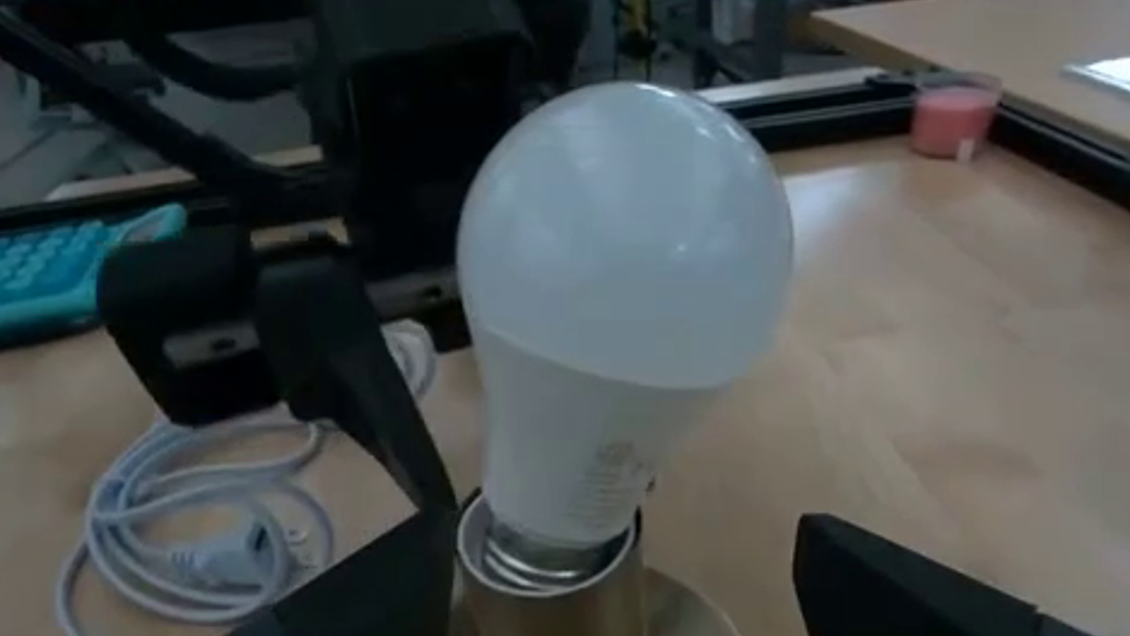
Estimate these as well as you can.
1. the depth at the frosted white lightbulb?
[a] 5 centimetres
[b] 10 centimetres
b
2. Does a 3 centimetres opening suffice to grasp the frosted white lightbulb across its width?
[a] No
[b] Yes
a
